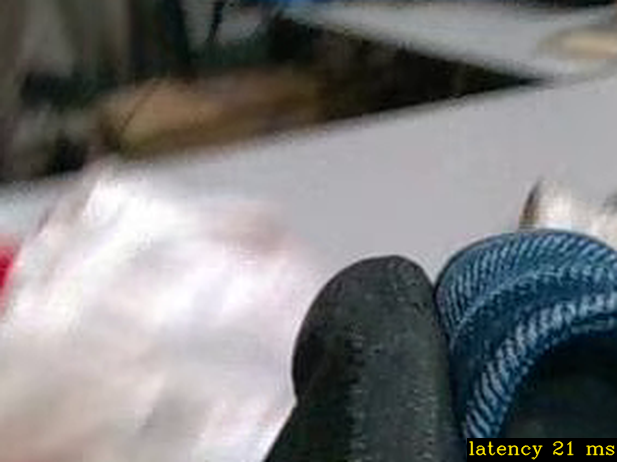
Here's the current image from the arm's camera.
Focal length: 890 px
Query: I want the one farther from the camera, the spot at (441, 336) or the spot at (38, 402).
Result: I think the spot at (38, 402).
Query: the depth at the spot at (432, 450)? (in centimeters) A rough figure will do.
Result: It's about 6 centimetres away.
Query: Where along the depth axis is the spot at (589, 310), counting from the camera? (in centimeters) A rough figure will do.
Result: The depth is 7 centimetres.
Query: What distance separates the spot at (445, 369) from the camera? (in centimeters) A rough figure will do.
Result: Its depth is about 7 centimetres.
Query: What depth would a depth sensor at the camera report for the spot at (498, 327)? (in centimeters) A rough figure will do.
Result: About 7 centimetres.
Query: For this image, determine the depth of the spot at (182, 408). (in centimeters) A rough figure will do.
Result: I'd estimate 30 centimetres.
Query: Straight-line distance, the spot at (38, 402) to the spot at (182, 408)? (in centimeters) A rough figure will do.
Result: I'd say 5 centimetres.
